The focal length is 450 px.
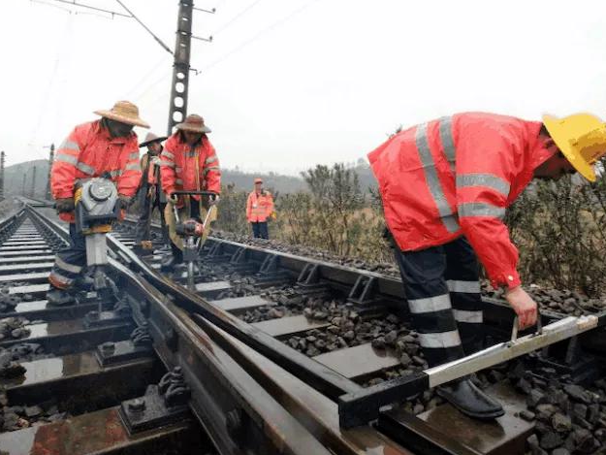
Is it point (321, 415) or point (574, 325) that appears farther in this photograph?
point (574, 325)

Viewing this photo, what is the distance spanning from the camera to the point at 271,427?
62.7 inches

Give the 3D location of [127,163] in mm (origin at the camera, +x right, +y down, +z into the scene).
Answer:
(-1706, -622, 4366)

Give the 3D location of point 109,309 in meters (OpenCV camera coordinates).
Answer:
(-1.70, 0.72, 3.93)

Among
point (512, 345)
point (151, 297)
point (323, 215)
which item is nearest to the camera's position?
point (512, 345)

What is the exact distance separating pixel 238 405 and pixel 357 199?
8.30 metres

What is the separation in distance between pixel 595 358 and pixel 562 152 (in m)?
1.45

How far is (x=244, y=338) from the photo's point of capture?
8.60 feet

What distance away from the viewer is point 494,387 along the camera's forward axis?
8.44 ft

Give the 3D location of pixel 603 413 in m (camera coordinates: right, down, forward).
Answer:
(1.53, 0.95, 2.31)

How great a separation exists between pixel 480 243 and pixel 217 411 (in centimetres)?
142

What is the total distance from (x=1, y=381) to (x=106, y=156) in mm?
2374

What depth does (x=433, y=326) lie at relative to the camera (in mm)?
2461

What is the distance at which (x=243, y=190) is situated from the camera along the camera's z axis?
1749 cm

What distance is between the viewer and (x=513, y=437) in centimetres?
204

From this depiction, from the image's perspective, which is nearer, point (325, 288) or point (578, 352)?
point (578, 352)

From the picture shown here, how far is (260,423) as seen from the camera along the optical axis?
5.44 ft

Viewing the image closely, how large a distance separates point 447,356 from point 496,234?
31.3 inches

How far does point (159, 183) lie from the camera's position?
7.45 m

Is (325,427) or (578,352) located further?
(578,352)

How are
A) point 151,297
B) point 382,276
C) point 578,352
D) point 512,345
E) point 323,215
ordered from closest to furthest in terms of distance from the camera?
point 512,345 < point 578,352 < point 151,297 < point 382,276 < point 323,215

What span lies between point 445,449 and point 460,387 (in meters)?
0.80

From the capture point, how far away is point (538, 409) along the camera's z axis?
2.28 m
